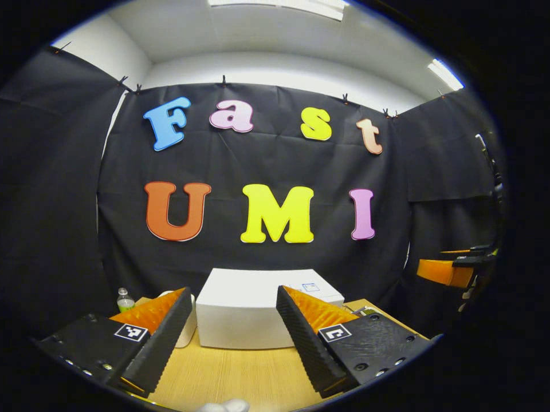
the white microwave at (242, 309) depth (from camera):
0.355 meters.
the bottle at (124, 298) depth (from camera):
0.327 meters.
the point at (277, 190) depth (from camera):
0.826 meters.
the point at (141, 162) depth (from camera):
0.660 meters.
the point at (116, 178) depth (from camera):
0.594 meters.
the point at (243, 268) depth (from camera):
0.751 meters.
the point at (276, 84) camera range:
0.875 meters.
